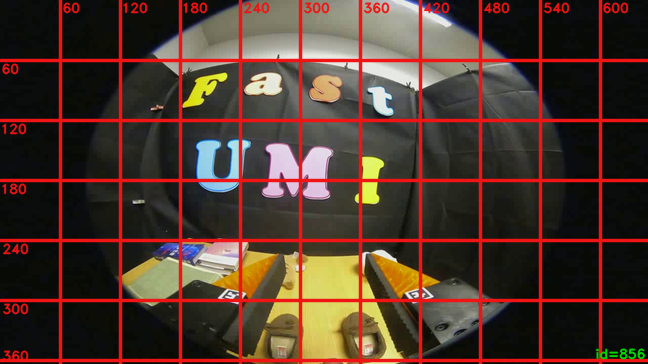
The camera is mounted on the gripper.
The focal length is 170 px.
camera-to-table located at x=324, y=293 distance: 0.470 metres
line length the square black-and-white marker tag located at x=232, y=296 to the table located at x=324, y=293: 0.545 metres
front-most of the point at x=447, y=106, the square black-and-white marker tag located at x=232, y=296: the square black-and-white marker tag located at x=232, y=296
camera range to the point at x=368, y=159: 0.925 metres
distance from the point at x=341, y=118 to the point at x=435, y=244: 1.029 metres
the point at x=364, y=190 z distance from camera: 0.936 metres
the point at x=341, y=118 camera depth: 0.870 metres
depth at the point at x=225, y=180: 0.762 metres
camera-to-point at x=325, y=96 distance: 0.834 metres
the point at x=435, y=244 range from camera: 0.796 metres
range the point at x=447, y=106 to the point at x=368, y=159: 0.732 metres
